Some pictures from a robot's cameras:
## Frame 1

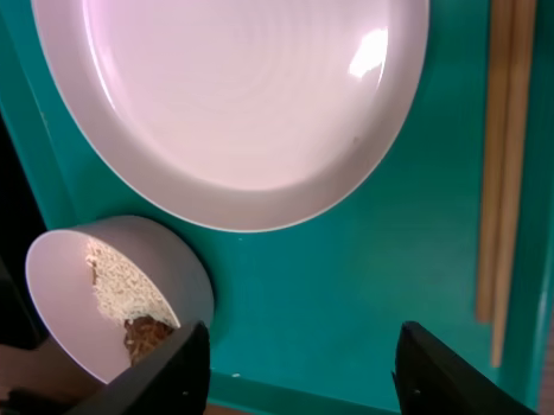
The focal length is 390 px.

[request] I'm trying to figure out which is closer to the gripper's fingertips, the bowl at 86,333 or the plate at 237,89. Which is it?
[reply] The plate
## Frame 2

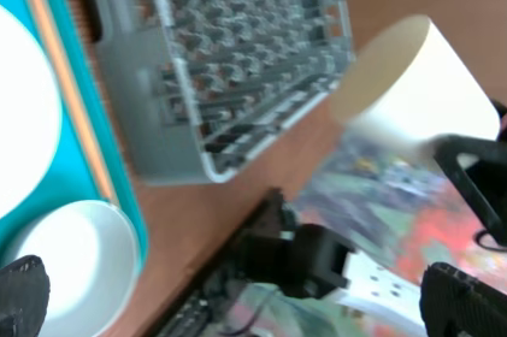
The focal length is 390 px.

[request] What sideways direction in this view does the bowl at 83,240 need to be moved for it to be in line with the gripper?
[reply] Right
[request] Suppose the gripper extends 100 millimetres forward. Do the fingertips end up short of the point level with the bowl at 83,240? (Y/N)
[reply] Y
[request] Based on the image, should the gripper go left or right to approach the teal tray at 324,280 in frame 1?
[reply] Right
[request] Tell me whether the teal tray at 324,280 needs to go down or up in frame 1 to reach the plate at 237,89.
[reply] Up
